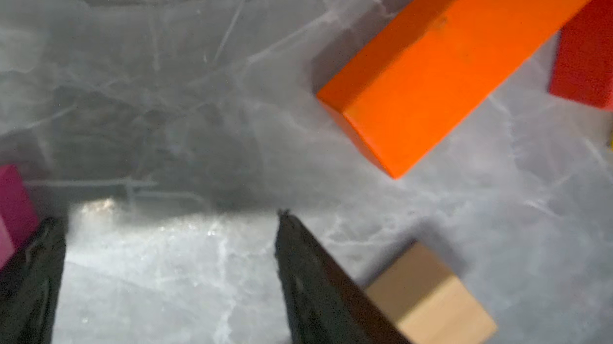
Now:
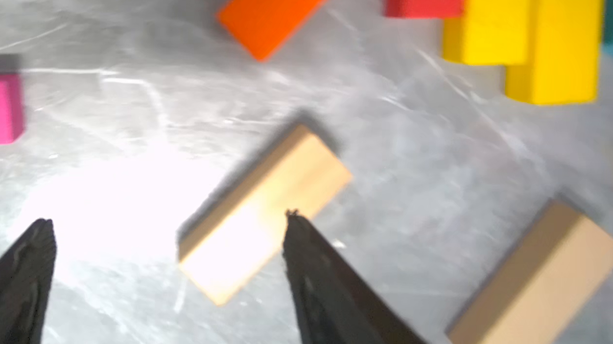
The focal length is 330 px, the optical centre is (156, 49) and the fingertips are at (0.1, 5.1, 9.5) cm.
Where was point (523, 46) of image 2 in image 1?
out of view
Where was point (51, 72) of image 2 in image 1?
[44, 185]
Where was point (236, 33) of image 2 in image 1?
[361, 137]
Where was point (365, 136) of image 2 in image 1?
[498, 252]
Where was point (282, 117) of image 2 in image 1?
[393, 234]
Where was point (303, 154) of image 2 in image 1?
[440, 302]
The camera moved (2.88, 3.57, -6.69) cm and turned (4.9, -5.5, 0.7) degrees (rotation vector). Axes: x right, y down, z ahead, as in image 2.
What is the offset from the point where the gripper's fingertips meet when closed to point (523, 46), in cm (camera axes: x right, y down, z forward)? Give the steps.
In image 1: out of view, so can't triangulate
Depth ≈ 15.0 cm
Right of the camera = (x - centre x) · depth / focal length = (523 - 156) · 15.0 / 330 = 16.7 cm
Down from the camera = (y - centre y) · depth / focal length = (46 - 49) · 15.0 / 330 = -0.1 cm
Offset = (right, down, depth) - fingertips = (16.7, -0.1, 15.0) - (0.1, 5.1, 9.5) = (16.6, -5.2, 5.5) cm
Between the fingers? no
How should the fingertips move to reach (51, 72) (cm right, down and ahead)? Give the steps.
In image 1: (44, 185)
Lens distortion: small
With the camera's turn undone = (44, 185) rotated by (-4.9, 5.5, -0.7) degrees = (76, 216)
Disparity in y = 216 - 72 = 144 px
Pixels from centre = 216 - 49 = 167 px
Depth = (focal length · move down - pixels from centre · move ahead) / disparity = (330 · 3.57 - 167 · (-6.69)) / 144 = (1178.1 - (-1117.23)) / 144 = 2295.33 / 144 = 15.9 cm
Right of the camera = (x - centre x) · depth / focal length = (51 - 156) · 15.9 / 330 = -5.1 cm
Down from the camera = (y - centre y) · depth / focal length = (72 - 49) · 15.9 / 330 = 1.1 cm
Offset = (right, down, depth) - fingertips = (-5.1, 1.1, 15.9) - (0.1, 5.1, 9.5) = (-5.2, -4.0, 6.4) cm
Between the fingers? no
